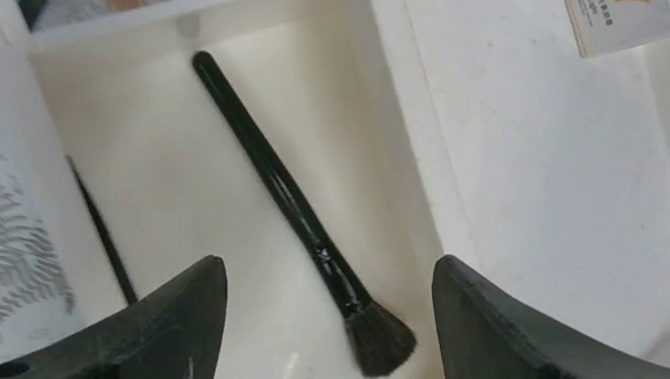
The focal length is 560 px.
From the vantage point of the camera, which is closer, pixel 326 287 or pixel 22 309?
pixel 326 287

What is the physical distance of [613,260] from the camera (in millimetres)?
295

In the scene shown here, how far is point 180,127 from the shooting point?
0.869 ft

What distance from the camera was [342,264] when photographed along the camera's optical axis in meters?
0.29

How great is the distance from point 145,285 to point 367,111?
130 mm

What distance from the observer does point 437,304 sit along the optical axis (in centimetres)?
14.0

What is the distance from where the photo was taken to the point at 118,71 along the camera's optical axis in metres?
0.25

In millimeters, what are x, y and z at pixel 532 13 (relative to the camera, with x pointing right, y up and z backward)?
(95, 85, -271)

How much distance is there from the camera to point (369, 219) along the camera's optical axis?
0.960 ft

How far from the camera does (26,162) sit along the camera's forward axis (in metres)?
0.18

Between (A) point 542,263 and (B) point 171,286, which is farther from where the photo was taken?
(A) point 542,263

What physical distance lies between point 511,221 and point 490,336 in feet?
0.57

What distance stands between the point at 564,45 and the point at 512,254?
110 mm

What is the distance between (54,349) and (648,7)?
0.27 m

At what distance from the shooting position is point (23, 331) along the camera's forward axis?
366mm

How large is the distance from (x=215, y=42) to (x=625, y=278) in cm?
24.6

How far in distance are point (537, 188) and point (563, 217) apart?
0.076ft

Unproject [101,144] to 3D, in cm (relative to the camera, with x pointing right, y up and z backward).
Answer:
(-10.5, 2.0, -25.1)

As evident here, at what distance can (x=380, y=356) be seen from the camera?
29.4cm

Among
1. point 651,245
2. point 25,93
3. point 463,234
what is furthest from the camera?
point 651,245

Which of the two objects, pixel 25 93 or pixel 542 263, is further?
pixel 542 263

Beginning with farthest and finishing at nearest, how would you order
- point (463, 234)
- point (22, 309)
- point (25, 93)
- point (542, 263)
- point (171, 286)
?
point (22, 309)
point (542, 263)
point (463, 234)
point (25, 93)
point (171, 286)

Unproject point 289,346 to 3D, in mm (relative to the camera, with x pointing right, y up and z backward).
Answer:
(-23, -80, -284)
